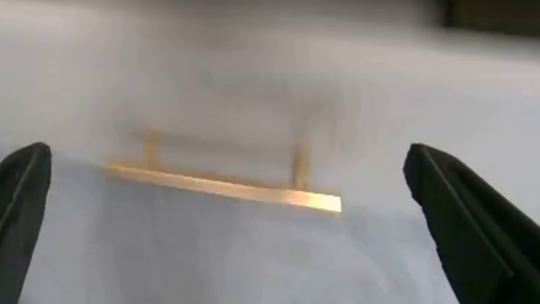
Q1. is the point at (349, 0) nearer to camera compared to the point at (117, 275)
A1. Yes.

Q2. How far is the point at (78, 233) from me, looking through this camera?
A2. 69.3cm.

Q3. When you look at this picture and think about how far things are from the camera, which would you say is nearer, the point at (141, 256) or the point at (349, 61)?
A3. The point at (349, 61).

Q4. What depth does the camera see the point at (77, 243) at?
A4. 68.8cm.

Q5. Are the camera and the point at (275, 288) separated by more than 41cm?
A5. Yes.

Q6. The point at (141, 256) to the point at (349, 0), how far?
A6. 58.3cm.

